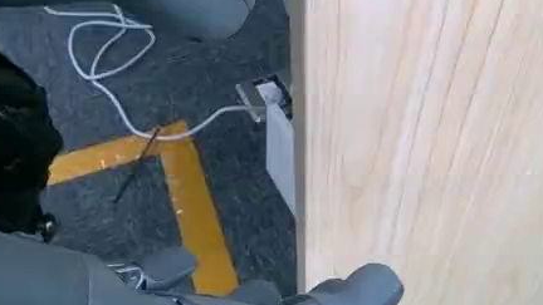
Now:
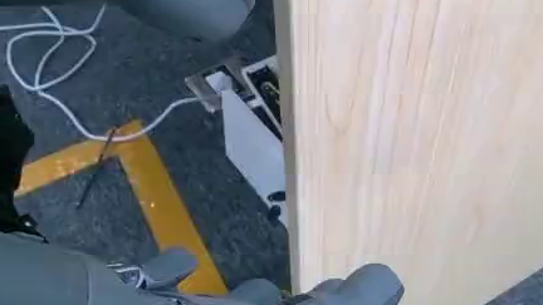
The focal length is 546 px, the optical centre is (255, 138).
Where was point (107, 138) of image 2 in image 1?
[151, 136]
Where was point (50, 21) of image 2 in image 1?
[114, 12]
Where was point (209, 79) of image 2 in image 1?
[260, 88]
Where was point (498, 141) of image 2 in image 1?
[541, 211]
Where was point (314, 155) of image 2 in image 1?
[328, 211]
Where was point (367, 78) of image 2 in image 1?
[392, 141]
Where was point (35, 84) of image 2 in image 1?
[91, 74]
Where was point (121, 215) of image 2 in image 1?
[153, 215]
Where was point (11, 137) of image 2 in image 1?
[38, 139]
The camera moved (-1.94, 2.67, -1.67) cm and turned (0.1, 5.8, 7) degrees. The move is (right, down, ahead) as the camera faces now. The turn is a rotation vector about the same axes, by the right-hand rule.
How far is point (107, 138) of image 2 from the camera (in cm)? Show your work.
Match in image 1: (151, 136)
Lens distortion: small
Without the rotation = (151, 136) rotated by (-0.1, -5.8, -7) degrees = (93, 153)
Parallax in y = 153 − 138 = 15 px
Pixels from centre = 153 − 138 = 15 px
Depth = (focal length × move down − pixels from centre × move ahead) / parallax = (546 × 2.67 − 15 × (-1.67)) / 15 = (1457.82 − (-25.05)) / 15 = 1482.87 / 15 = 98.9 cm
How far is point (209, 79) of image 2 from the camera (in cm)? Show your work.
Match in image 1: (260, 88)
Lens distortion: small
Without the rotation = (260, 88) rotated by (-0.1, -5.8, -7) degrees = (199, 92)
Parallax in y = 92 − 79 = 13 px
Pixels from centre = 92 − 138 = -46 px
Depth = (focal length × move down − pixels from centre × move ahead) / parallax = (546 × 2.67 − (-46) × (-1.67)) / 13 = (1457.82 − 76.82) / 13 = 1381 / 13 = 106.2 cm
